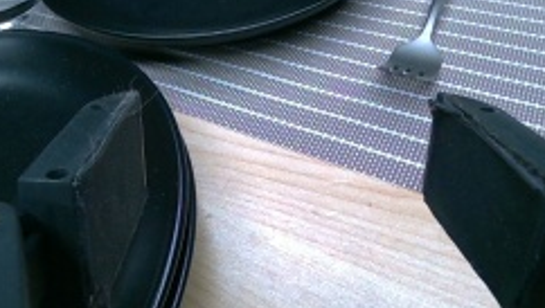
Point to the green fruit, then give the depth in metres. I don't see any green fruit in this image.
Tell me: the point at 519,167 or the point at 208,264, which is nearer the camera? The point at 519,167 is nearer.
What's the camera depth reading for the point at 266,88? It's 0.231m away.
Give the pixel coordinates of a fork. 433,10
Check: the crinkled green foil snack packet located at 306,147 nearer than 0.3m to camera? I can't see the crinkled green foil snack packet here.
